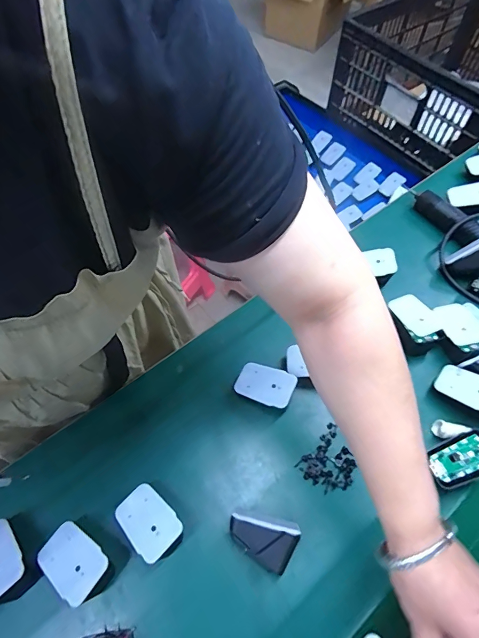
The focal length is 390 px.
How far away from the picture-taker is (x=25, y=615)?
1.255 ft

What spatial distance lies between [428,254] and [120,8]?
1.889ft

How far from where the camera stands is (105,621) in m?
0.379

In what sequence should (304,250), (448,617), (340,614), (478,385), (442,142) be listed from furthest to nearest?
(442,142) > (478,385) > (340,614) > (448,617) > (304,250)

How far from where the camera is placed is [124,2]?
0.142 metres

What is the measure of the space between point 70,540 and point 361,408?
1.021ft

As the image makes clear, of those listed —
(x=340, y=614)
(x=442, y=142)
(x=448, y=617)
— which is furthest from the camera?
(x=442, y=142)

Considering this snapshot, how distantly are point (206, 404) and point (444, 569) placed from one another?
29.5 centimetres

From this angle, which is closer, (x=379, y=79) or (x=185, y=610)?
(x=185, y=610)

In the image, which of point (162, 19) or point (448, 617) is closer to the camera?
point (162, 19)

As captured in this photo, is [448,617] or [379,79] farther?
[379,79]

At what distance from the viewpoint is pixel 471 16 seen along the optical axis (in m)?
1.251

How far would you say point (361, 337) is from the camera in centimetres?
27.7

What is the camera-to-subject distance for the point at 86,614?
386 mm

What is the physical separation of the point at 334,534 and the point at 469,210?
0.508 meters

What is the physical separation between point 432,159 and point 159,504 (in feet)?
3.333

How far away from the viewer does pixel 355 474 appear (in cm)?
44.2

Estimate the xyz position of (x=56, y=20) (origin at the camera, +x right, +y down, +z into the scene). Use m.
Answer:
(-0.064, -0.106, 0.136)

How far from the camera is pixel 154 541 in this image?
0.380 meters

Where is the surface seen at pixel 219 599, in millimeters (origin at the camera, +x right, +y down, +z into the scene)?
(-19, 282, 400)

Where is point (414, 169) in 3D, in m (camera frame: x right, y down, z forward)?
(0.460, -0.393, 1.004)

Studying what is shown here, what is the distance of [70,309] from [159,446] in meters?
0.296

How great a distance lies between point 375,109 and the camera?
1023mm
